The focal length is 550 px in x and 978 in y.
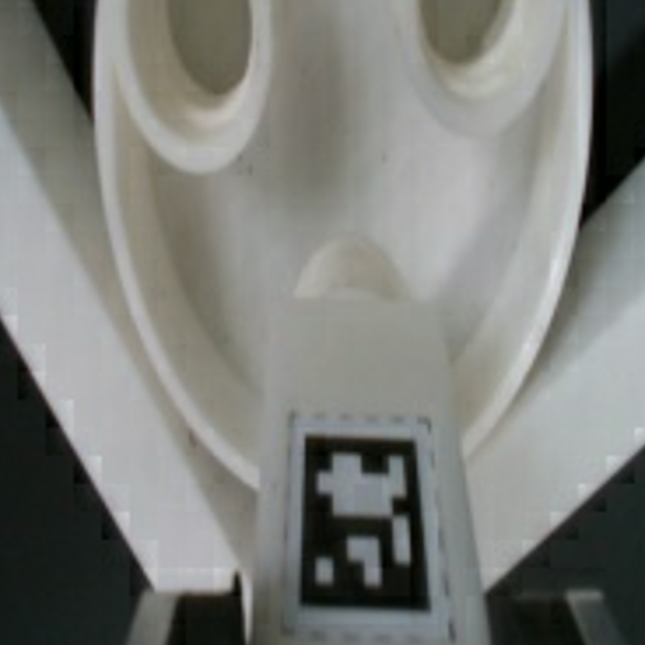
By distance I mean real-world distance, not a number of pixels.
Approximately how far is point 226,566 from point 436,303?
0.218ft

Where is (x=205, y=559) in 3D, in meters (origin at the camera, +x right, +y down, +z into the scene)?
(-0.030, 0.034, 0.142)

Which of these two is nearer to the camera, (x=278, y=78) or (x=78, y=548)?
(x=278, y=78)

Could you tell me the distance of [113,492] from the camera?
0.139m

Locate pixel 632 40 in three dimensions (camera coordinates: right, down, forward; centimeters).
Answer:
(7.7, -3.9, 13.8)

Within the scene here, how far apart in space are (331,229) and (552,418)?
5.9 cm

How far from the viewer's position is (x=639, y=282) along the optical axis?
0.122m

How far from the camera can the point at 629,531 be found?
0.558ft

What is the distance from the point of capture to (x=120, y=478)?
138 millimetres

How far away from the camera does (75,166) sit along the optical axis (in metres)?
0.137

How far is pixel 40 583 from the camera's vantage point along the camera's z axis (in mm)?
183

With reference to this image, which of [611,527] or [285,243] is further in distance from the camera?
[611,527]

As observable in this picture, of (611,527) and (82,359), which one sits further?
(611,527)

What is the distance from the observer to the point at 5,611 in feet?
0.609

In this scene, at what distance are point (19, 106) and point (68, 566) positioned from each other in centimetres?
9.1

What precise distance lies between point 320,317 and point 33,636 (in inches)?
5.87

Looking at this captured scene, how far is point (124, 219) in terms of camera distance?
123mm

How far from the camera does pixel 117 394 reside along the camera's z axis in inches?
5.23

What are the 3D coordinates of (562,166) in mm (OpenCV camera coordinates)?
(51, -19, 119)

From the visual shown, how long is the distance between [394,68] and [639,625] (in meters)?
0.132
